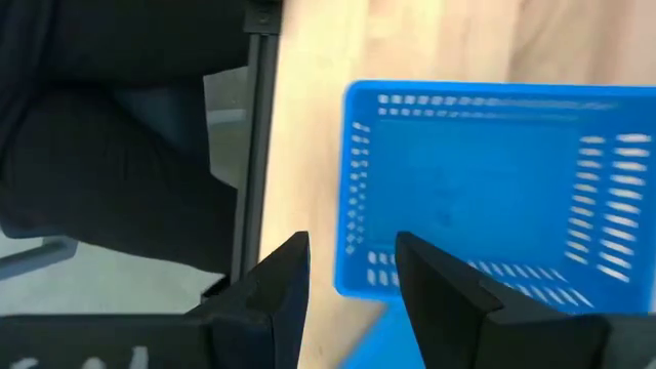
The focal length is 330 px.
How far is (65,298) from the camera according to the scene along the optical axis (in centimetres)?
95.2

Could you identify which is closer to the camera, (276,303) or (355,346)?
(276,303)

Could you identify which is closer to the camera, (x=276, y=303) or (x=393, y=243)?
(x=276, y=303)

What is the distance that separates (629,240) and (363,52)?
7.05 inches

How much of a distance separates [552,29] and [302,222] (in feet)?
0.643

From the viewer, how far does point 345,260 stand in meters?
0.175

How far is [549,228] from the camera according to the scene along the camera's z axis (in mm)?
207

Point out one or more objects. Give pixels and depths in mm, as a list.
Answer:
- loose blue basket [492, 185]: 209 mm

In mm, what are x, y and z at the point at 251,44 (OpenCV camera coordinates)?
(-48, -94, 219)

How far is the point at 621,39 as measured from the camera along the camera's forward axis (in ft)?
0.631

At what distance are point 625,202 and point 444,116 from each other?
0.103m

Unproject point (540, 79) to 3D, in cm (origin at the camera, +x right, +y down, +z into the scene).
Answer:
(13.1, -6.5, 20.0)

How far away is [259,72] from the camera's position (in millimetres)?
222

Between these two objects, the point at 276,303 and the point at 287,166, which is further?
the point at 287,166

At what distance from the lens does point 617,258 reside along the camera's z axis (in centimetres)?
17.4

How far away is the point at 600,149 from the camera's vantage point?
0.621ft

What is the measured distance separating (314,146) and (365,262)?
0.083 meters

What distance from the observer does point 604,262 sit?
0.183 m
